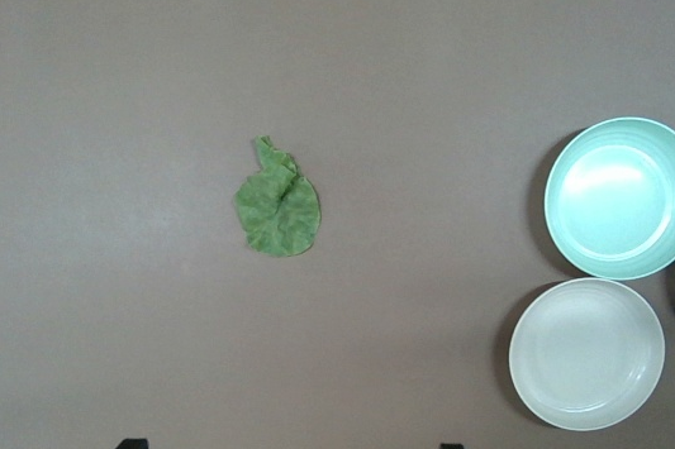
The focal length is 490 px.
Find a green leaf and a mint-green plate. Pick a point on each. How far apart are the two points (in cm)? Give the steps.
Green leaf: at (275, 201), depth: about 60.8 cm
Mint-green plate: at (623, 197), depth: about 61.6 cm
Gap across the image: about 43.9 cm
Depth gap = 61.6 - 60.8 = 0.8 cm
Straight-line distance = sqrt(gap across the image^2 + depth gap^2) = sqrt(43.9^2 + 0.8^2) = 43.9 cm
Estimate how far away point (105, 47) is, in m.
0.60
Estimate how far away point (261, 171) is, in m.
0.61
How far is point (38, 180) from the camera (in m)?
0.61
